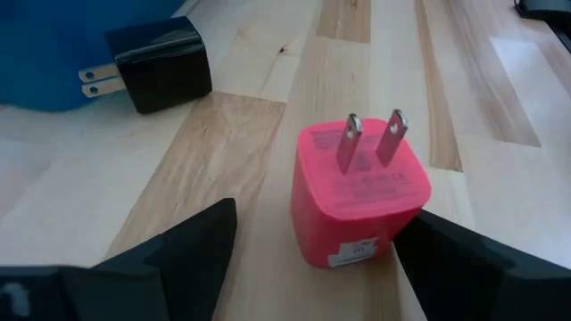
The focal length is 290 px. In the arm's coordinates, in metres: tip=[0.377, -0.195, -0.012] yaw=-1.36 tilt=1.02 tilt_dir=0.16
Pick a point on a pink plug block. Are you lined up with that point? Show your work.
Pink plug block: pixel (359, 193)
Going straight down, the gripper lands at: (314, 213)
Offset right in the picture ≈ 0.005 m
Offset up in the picture ≈ -0.014 m (measured parallel to the ground, though from here the point appears above the landing spot)
Picture right, in the arm's axes = (cos(yaw), sin(yaw)) = (cos(-1.36), sin(-1.36)) = (0.209, -0.978)
Picture up, in the arm's axes = (-sin(yaw), cos(yaw)) = (0.978, 0.209)
Move = offset right × picture right + offset up × picture up = 0.005 × (0.209, -0.978) + (-0.014) × (0.978, 0.209) = (-0.013, -0.008) m
Goal = tip + move = (0.377, -0.195) + (-0.013, -0.008) = (0.364, -0.203) m
Distance to move = √((-0.013)² + (-0.008)²) = 0.015 m
Lined up (within 0.02 m)? 0.015 < 0.02, so yes
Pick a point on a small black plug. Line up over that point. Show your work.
Small black plug: pixel (161, 65)
Going straight down, the gripper lands at: (314, 213)
Offset right in the picture ≈ -0.067 m
Offset up in the picture ≈ 0.057 m
Picture right, in the arm's axes = (cos(yaw), sin(yaw)) = (cos(-1.36), sin(-1.36)) = (0.209, -0.978)
Picture up, in the arm's axes = (-sin(yaw), cos(yaw)) = (0.978, 0.209)
Move = offset right × picture right + offset up × picture up = -0.067 × (0.209, -0.978) + 0.057 × (0.978, 0.209) = (0.042, 0.077) m
Goal = tip + move = (0.377, -0.195) + (0.042, 0.077) = (0.419, -0.118) m
Distance to move = √(0.042² + 0.077²) = 0.088 m
Lined up before moving (within 0.02 m)? 0.088 ≥ 0.02, so no
